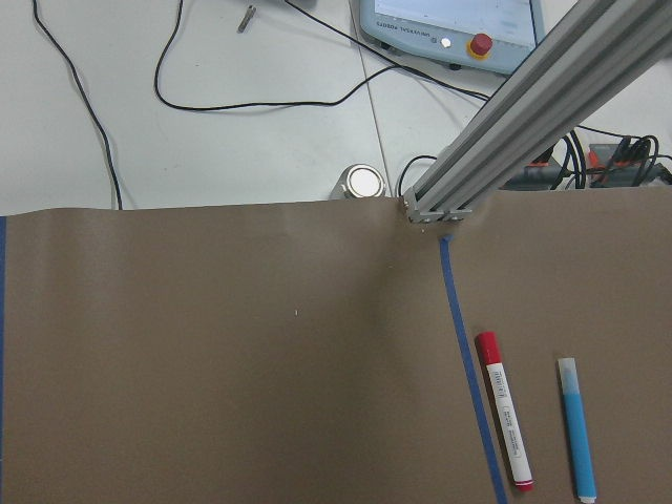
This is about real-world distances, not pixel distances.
straight-line distance point 420,164 to point 285,164 - 19cm.
how much farther point 401,61 is than point 564,48 - 41cm.
point 149,253/point 285,164 farther from lens - Point 285,164.
camera range to point 150,382 - 40cm.
measured distance point 149,253 to point 564,48 - 35cm.
point 420,164 or point 578,423 farther away - Point 420,164.
